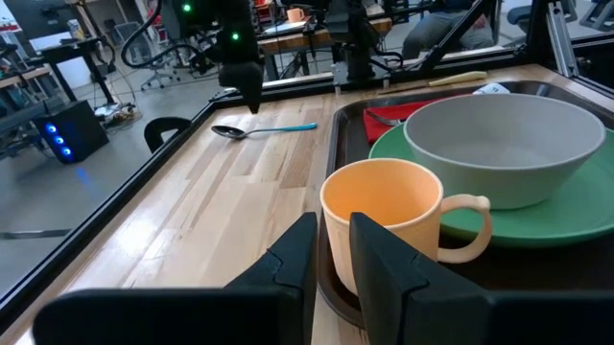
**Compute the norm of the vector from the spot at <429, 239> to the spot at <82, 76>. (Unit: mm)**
5118 mm.

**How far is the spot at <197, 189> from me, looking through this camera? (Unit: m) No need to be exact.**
0.45 m.

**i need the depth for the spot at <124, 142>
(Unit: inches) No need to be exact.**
131 in.

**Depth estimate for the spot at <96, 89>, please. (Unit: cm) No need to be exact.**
437 cm.

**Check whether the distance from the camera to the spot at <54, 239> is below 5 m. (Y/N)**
Y.

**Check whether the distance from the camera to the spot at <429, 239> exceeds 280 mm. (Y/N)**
N.

